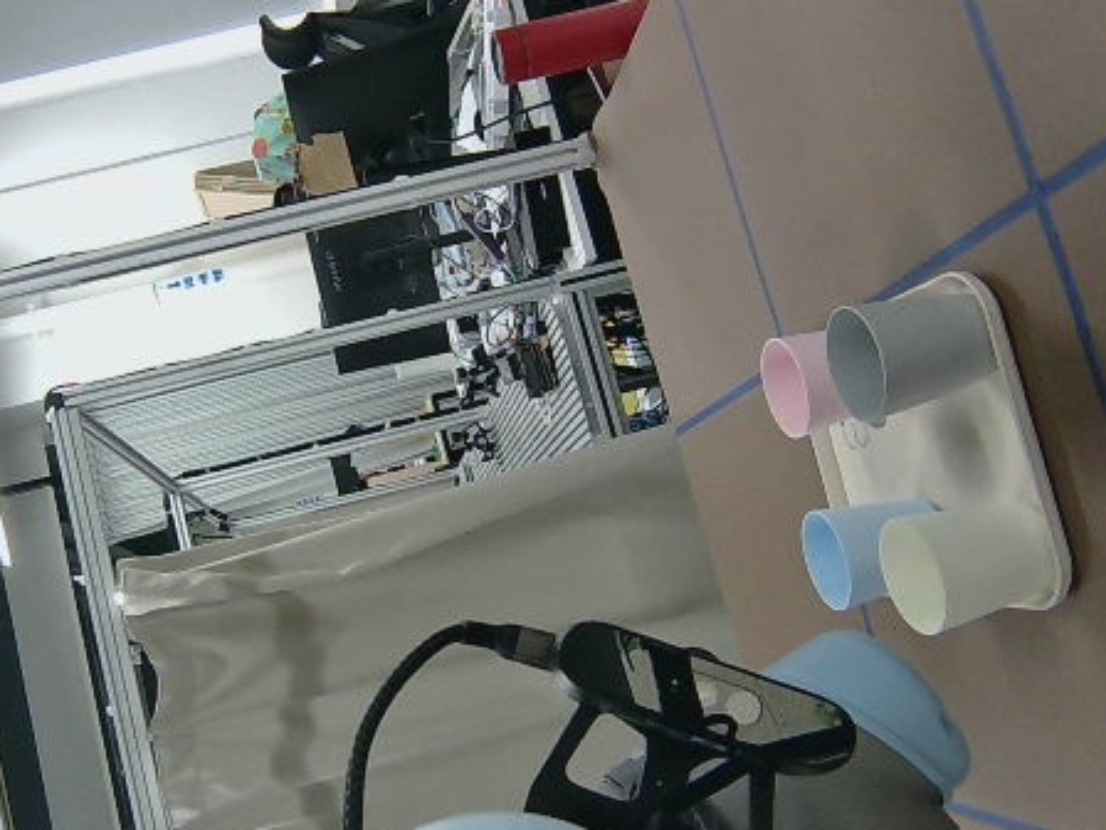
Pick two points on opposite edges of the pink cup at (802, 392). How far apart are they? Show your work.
Real span ~ 7.1 cm
Opposite edges: (787, 336), (814, 431)
Span in pixels = sqrt((814 - 787)**2 + (431 - 336)**2) = 99 px
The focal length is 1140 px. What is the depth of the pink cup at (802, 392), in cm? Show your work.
Distance = focal length * real span / span in pixels = 1140 * 7.1 / 99 = 81.8 cm
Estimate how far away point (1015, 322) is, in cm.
68.9
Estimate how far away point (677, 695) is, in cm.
42.0
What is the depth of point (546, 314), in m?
2.143
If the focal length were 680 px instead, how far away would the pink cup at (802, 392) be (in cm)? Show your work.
Distance = focal length * real span / span in pixels = 680 * 7.1 / 99 = 48.8 cm
